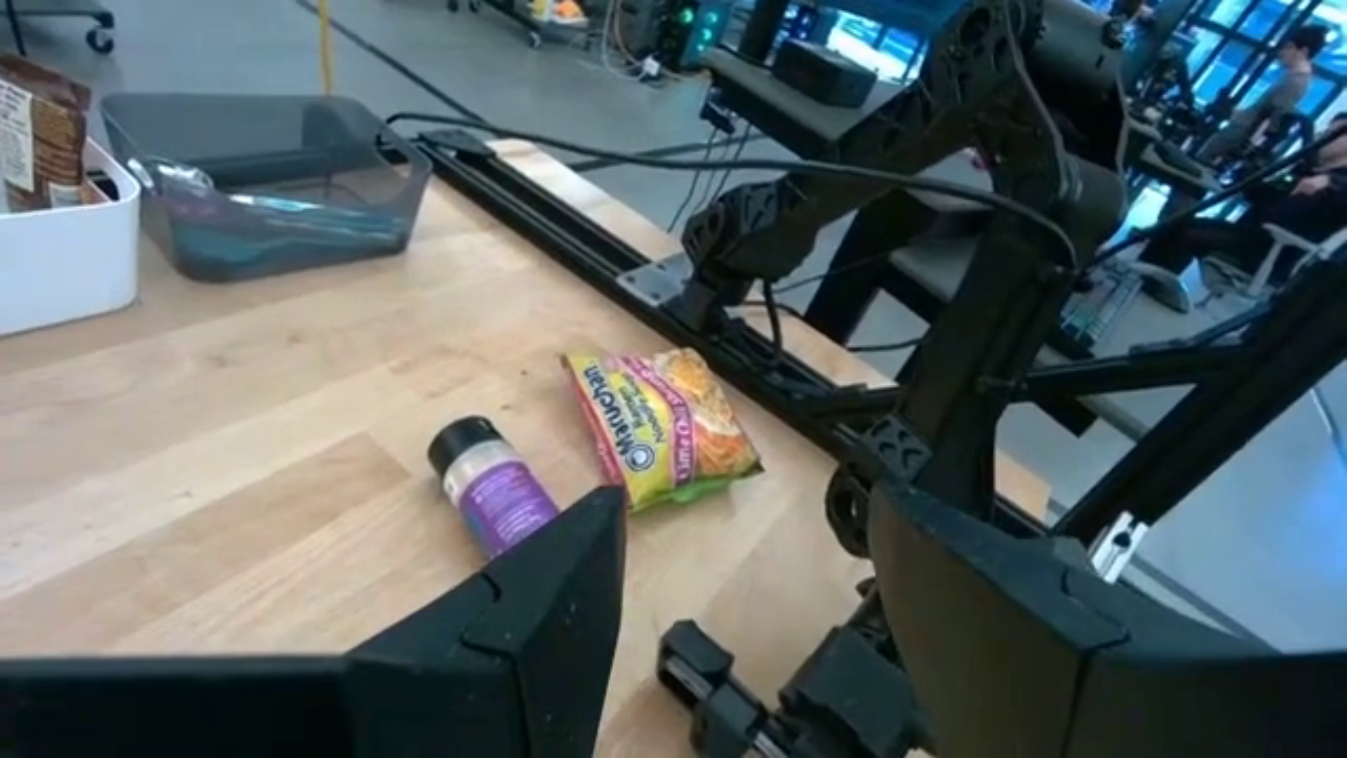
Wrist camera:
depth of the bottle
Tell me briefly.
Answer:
Estimated at 38.2 centimetres.
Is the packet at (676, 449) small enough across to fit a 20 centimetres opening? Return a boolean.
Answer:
True
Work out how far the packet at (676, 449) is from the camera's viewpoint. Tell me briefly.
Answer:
It's about 47.4 centimetres away.
